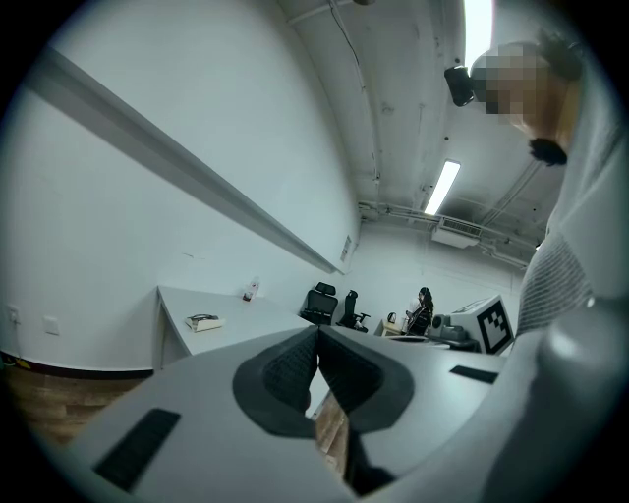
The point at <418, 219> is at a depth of 306.4 cm.
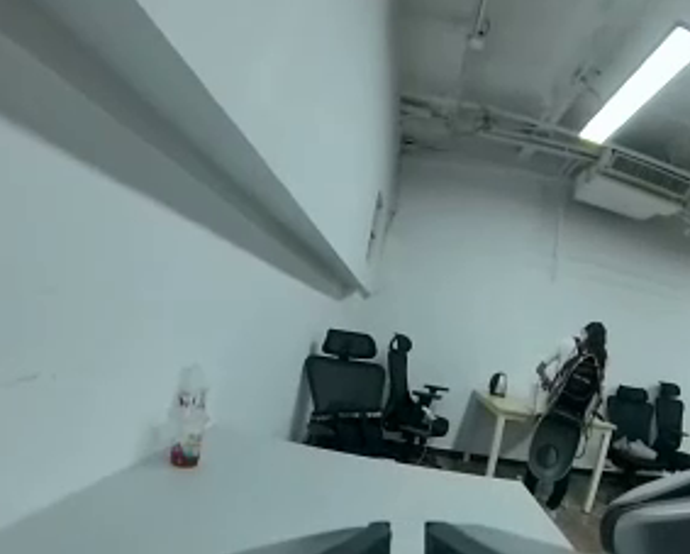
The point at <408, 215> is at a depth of 395.4 cm.
